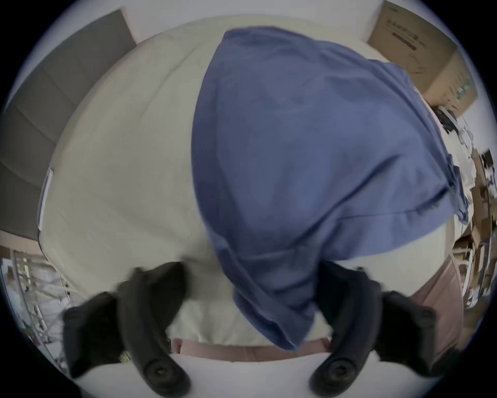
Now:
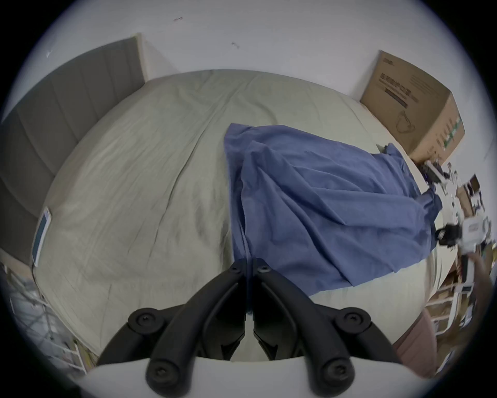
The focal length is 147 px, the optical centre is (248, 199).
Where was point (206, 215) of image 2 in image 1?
[191, 85]
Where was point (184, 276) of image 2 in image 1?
[161, 133]
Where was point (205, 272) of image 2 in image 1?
[183, 123]
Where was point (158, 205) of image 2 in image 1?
[147, 94]
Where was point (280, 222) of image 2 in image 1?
[269, 78]
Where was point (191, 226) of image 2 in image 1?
[175, 95]
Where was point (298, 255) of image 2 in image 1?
[293, 104]
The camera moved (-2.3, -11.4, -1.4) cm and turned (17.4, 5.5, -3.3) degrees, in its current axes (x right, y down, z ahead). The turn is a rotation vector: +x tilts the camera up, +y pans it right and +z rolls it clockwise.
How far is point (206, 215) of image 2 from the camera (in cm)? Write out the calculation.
In image 1: (191, 85)
Lens distortion: too large to triangulate
Depth ≈ 17.3 cm
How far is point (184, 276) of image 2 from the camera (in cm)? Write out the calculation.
In image 1: (161, 133)
Lens distortion: too large to triangulate
Depth ≈ 13.5 cm
